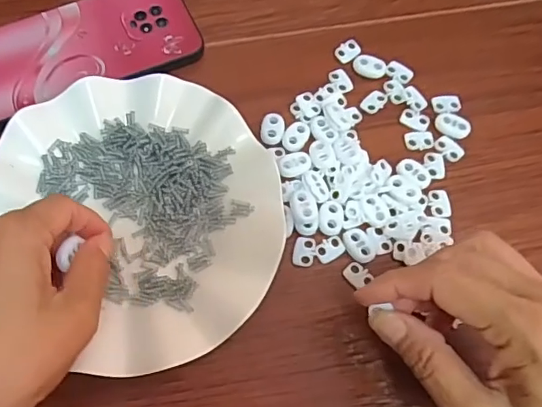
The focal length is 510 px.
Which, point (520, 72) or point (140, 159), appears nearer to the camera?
point (140, 159)

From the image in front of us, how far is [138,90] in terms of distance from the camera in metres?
0.335

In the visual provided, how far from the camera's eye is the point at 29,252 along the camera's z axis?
0.212 meters

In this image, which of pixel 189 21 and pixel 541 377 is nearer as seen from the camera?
pixel 541 377

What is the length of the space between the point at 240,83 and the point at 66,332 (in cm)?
22.2

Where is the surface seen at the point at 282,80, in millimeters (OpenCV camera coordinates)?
(6, -87, 378)

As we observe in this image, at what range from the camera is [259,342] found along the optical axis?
0.998 feet

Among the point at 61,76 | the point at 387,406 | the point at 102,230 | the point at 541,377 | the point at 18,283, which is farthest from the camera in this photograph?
the point at 61,76

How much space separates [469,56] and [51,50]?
0.981 feet

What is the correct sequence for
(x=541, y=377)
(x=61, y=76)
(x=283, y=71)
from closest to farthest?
(x=541, y=377) < (x=61, y=76) < (x=283, y=71)

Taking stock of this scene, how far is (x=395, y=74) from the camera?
0.388 metres

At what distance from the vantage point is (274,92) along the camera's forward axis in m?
0.372

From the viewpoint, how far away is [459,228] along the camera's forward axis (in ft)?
1.152

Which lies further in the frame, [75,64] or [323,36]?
[323,36]

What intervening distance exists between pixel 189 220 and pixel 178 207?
0.010 m

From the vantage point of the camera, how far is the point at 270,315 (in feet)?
1.018

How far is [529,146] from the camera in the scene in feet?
1.268

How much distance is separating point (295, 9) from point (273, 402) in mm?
281

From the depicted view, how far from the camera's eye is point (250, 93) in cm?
36.9

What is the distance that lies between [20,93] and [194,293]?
0.182 meters

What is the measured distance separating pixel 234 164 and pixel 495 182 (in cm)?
17.0

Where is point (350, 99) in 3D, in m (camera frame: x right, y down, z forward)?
(0.052, -0.071, 0.375)

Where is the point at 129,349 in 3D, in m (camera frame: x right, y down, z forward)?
(-0.078, 0.080, 0.271)
